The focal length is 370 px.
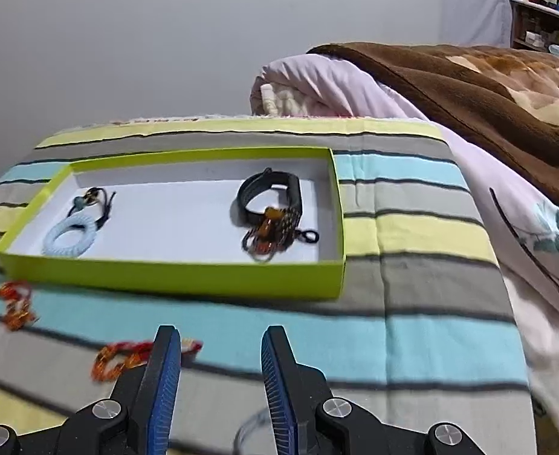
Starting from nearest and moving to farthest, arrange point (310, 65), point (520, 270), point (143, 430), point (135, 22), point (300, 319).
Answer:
point (143, 430), point (300, 319), point (520, 270), point (310, 65), point (135, 22)

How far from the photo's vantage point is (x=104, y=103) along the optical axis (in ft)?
3.945

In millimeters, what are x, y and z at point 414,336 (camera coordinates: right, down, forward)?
(85, 65, 212)

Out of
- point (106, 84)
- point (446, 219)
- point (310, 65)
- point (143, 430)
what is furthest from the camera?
point (106, 84)

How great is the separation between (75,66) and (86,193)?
1.049m

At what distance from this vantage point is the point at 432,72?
0.630 meters

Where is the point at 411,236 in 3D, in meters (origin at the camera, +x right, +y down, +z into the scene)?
(0.104, 0.006, 0.279)

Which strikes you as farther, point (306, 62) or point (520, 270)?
point (306, 62)

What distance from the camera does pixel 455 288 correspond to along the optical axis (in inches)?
9.35

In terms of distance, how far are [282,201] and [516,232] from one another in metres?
0.279

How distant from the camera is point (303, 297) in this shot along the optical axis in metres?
0.241

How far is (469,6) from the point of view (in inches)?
60.71

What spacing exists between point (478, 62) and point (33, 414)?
3.155ft

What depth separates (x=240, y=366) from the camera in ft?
0.673

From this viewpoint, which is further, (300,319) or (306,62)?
(306,62)

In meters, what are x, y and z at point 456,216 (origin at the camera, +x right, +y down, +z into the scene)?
(0.155, -0.010, 0.298)

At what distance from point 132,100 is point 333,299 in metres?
1.261

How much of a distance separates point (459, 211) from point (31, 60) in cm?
135.0

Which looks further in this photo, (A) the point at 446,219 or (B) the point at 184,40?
(B) the point at 184,40

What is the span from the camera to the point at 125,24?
3.514 ft

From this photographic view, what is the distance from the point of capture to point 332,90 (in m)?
0.617

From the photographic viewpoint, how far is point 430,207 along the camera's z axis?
30.7cm

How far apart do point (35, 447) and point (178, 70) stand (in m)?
1.378
